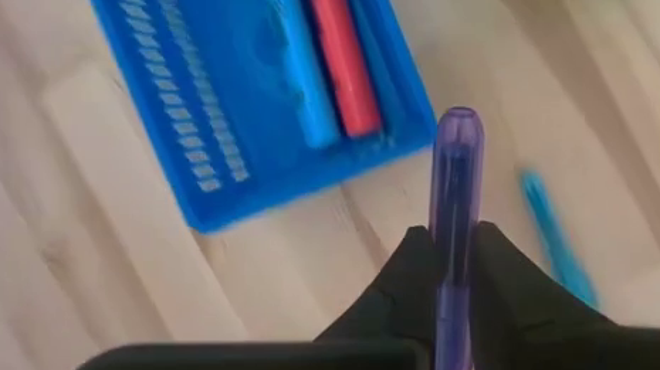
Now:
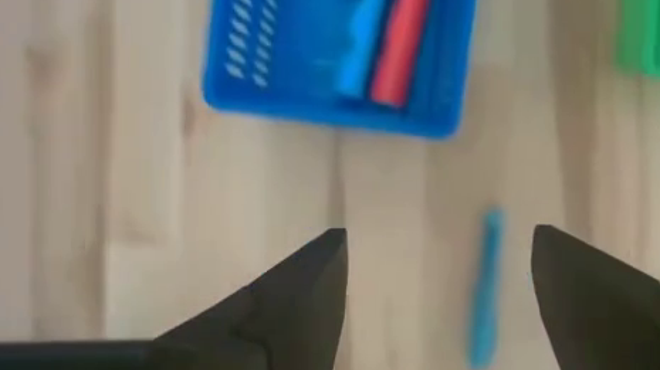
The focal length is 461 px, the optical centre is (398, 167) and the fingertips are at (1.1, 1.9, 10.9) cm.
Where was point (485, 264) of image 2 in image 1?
[544, 228]
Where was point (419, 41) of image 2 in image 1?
[362, 53]
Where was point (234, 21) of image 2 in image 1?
[183, 140]
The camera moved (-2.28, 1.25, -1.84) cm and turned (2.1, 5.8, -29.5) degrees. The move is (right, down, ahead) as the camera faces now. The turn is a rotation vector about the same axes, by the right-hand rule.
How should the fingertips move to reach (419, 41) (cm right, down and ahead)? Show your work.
Match in image 1: (362, 53)
Lens distortion: small
Without the rotation = (362, 53) rotated by (-2.1, -5.8, 29.5) degrees = (374, 55)
Shift in x = 374 - 419 = -45 px
Pixels from centre = 374 - 398 = -24 px
Depth = (focal length * move right - pixels from centre * move ahead) / shift = (461 * (-2.28) - (-24) * (-1.84)) / (-45) = (-1051.08 - 44.16) / (-45) = -1095.24 / (-45) = 24.3 cm
Right of the camera = (x - centre x) * depth / focal length = (419 - 398) * 24.3 / 461 = 1.1 cm
Down from the camera = (y - centre y) * depth / focal length = (41 - 167) * 24.3 / 461 = -6.6 cm
Offset = (right, down, depth) - fingertips = (1.1, -6.6, 24.3) - (1.1, 1.9, 10.9) = (0.0, -8.5, 13.4) cm
If I closed now, would that point be between the fingertips? no
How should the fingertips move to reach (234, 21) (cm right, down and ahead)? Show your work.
Match in image 1: (183, 140)
Lens distortion: small
Without the rotation = (183, 140) rotated by (-2.1, -5.8, 29.5) degrees = (166, 36)
Shift in x = 166 - 234 = -68 px
Pixels from centre = 166 - 398 = -232 px
Depth = (focal length * move right - pixels from centre * move ahead) / shift = (461 * (-2.28) - (-232) * (-1.84)) / (-68) = (-1051.08 - 426.88) / (-68) = -1477.96 / (-68) = 21.7 cm
Right of the camera = (x - centre x) * depth / focal length = (234 - 398) * 21.7 / 461 = -7.7 cm
Down from the camera = (y - centre y) * depth / focal length = (21 - 167) * 21.7 / 461 = -6.9 cm
Offset = (right, down, depth) - fingertips = (-7.7, -6.9, 21.7) - (1.1, 1.9, 10.9) = (-8.8, -8.8, 10.8) cm
If I closed now, would that point be between the fingertips? no
